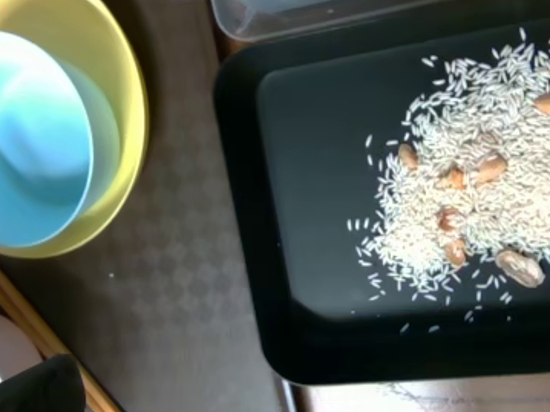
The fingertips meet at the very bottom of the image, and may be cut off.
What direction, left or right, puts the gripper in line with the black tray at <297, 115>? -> left
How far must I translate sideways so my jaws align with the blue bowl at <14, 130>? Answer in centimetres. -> 20.2 left
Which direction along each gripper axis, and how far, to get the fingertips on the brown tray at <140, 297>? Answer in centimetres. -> 12.3 left, then 11.5 down, then 20.8 forward
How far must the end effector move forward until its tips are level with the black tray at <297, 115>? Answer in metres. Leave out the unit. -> 0.216
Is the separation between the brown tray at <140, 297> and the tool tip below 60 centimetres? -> yes
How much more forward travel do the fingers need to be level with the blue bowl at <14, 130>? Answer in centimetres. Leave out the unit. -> 24.3
